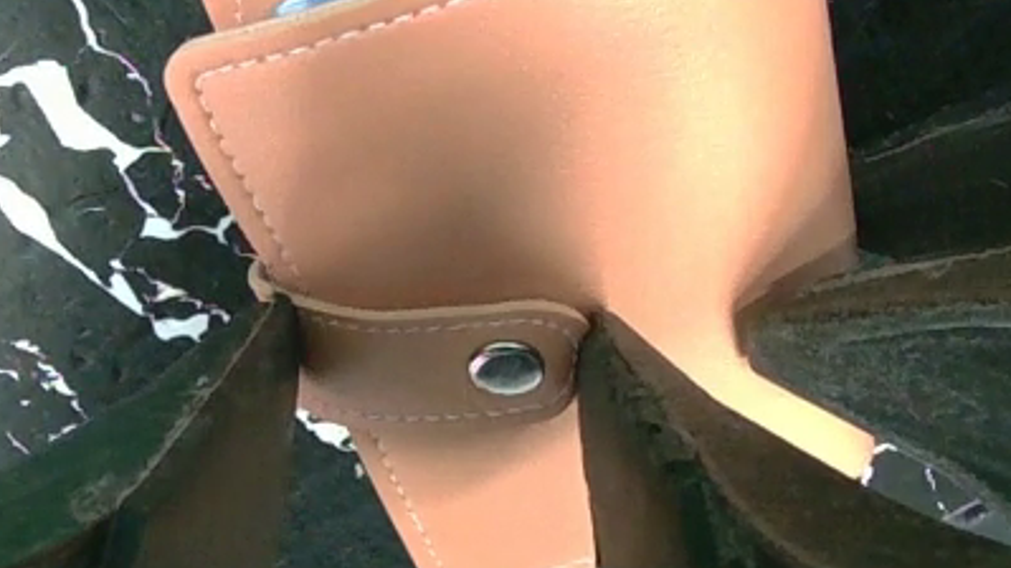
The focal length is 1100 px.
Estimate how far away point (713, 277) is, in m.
0.14
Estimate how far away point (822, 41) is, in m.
0.14
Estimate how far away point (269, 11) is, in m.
0.13
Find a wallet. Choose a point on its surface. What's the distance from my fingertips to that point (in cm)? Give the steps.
Where the fingertips would meet: pixel (431, 327), depth ≈ 14.9 cm
Wallet: pixel (510, 107), depth ≈ 12.5 cm
Ahead = object depth - fingertip depth = 12.5 - 14.9 = -2.4 cm
Right of the fingertips ≈ 0.9 cm
Down from the fingertips ≈ -2.8 cm
Total distance = √(ahead² + right² + down²) = √((-2.4)² + 0.9² + (-2.8)²) = 3.8 cm
